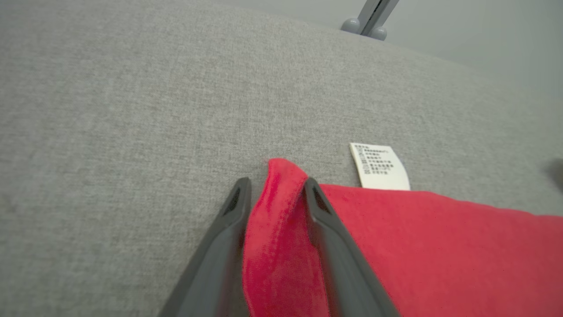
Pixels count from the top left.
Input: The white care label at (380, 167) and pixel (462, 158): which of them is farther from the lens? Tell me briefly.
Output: The more distant is pixel (462, 158).
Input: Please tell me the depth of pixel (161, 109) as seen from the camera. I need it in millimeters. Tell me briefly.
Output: Estimated at 110 millimetres.
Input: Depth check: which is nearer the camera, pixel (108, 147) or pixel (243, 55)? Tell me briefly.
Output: Pixel (108, 147) is closer.
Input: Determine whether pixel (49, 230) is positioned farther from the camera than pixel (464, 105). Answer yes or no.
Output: no
